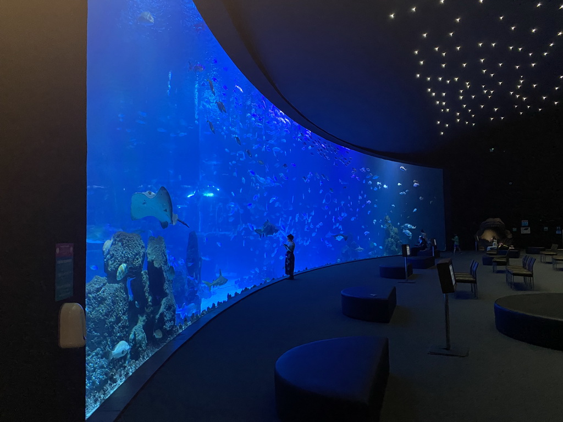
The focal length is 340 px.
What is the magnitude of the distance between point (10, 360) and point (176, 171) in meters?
9.67

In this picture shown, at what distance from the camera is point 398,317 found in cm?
643

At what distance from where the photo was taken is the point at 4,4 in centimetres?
155

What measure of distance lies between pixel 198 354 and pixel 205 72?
9.36 metres

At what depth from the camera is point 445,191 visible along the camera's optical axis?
72.7 ft

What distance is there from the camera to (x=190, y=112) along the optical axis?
32.2 ft

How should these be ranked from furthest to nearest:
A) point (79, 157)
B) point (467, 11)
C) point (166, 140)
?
point (166, 140) > point (467, 11) > point (79, 157)

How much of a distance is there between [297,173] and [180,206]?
962 centimetres

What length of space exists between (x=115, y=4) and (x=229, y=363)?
8.15 m

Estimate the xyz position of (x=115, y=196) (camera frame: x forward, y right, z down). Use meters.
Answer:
(7.93, -3.86, -0.34)

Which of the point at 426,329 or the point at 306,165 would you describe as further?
the point at 306,165

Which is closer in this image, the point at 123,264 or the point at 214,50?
the point at 123,264

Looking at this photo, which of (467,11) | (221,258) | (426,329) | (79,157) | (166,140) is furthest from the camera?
(221,258)

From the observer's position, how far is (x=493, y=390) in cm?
341

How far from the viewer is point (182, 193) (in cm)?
1036

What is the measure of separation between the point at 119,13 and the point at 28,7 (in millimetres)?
7759

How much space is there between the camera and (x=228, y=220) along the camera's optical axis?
13.5 meters

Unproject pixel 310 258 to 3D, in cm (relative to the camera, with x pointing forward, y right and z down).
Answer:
(2012, 173, 280)

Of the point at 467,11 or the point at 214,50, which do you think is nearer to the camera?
the point at 467,11

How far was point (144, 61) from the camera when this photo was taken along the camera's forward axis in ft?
26.3

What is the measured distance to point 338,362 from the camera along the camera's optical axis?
3164mm

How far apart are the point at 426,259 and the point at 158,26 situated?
12.7 metres

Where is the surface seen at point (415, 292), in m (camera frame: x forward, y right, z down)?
(9.02, 3.55, 2.14)
